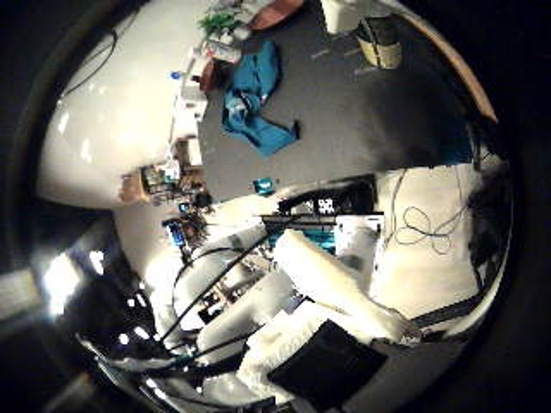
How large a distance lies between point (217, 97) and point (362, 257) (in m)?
0.875

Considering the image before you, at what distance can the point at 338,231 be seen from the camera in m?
0.359

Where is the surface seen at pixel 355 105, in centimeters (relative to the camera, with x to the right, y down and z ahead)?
(16.5, -19.5, 19.5)

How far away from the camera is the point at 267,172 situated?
16.18 inches

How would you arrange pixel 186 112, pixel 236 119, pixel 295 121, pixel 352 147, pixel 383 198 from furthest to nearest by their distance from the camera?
pixel 383 198 → pixel 186 112 → pixel 236 119 → pixel 295 121 → pixel 352 147

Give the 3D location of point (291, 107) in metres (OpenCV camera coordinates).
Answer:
(0.049, -0.252, 0.296)

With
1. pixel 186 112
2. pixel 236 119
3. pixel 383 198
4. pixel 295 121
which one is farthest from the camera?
pixel 383 198

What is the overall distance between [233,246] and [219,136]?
527 mm

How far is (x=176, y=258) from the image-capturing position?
3656 mm

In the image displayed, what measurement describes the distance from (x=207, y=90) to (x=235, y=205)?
6.296ft

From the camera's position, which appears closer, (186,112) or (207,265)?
(207,265)

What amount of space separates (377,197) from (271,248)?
0.861m

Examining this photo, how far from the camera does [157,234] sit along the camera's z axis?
334.4cm

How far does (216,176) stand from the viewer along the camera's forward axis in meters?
0.697

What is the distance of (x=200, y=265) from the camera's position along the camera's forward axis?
36.7cm

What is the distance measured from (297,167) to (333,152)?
10.3cm

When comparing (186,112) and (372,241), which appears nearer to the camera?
(372,241)

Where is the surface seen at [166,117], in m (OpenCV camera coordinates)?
(-1.014, -0.808, 0.862)

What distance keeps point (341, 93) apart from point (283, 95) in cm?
16.8

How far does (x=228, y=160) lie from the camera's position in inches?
22.38

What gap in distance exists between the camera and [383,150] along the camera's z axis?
187 mm

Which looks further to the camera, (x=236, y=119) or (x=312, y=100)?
(x=236, y=119)

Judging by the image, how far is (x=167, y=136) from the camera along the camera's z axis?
1142 mm
